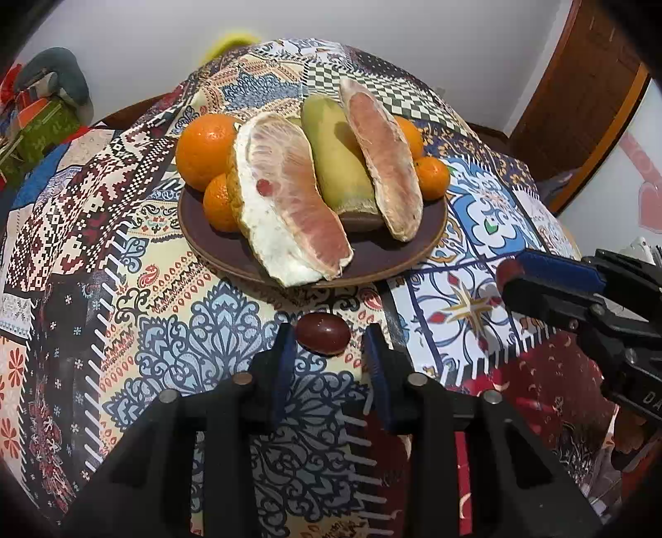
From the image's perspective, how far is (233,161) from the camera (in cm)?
10.7

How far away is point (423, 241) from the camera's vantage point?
14.1 centimetres

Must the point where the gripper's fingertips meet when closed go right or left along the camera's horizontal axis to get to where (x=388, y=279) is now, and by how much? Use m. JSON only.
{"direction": "right", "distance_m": 0.034}

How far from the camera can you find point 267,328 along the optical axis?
0.407 feet

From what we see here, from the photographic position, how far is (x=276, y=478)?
0.08 metres

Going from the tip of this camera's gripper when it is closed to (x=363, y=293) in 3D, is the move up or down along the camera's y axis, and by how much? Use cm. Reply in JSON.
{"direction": "up", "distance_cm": 2.0}

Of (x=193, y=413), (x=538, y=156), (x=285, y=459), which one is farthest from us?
(x=538, y=156)

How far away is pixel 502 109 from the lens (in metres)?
1.43

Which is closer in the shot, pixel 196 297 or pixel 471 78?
pixel 196 297

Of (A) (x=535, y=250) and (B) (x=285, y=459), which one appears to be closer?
(B) (x=285, y=459)

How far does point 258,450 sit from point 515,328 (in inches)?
6.51

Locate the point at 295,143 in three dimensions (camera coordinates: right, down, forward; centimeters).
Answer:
(-2.2, -7.4, 14.0)

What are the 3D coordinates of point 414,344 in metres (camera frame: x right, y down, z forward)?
(0.044, 0.041, 0.126)

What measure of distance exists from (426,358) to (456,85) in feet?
6.17

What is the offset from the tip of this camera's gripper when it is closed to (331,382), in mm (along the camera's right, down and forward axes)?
(0, 20, -17)

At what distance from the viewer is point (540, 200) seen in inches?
10.61

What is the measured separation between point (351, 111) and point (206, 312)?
5.32 inches

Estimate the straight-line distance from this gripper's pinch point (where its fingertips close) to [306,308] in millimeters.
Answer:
18

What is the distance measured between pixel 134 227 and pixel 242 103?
0.25 m

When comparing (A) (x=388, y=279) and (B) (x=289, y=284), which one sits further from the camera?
(A) (x=388, y=279)

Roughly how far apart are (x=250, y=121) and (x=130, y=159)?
0.499 feet

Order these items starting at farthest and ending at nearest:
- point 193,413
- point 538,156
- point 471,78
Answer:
point 538,156
point 471,78
point 193,413

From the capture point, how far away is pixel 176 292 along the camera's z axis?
0.12 m

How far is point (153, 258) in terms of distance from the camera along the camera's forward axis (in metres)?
0.13

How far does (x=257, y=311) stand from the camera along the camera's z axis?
0.13 m

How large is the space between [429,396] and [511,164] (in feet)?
1.19

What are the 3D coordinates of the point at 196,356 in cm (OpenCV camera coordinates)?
(-6.7, 4.4, 10.7)
